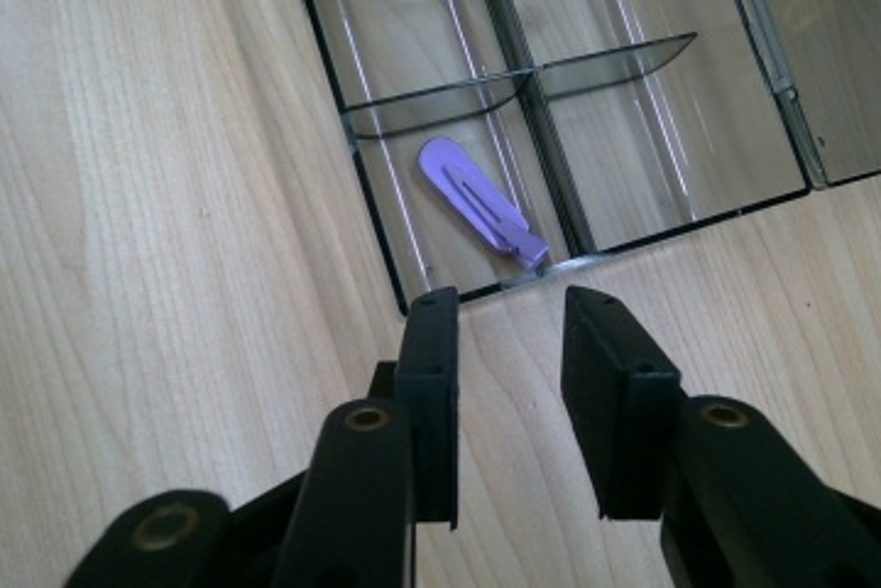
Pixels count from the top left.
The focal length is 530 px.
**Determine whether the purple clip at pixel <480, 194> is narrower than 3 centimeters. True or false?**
True.

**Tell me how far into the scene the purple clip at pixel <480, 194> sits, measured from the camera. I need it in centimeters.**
17.5

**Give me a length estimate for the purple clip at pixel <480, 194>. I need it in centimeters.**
5.5

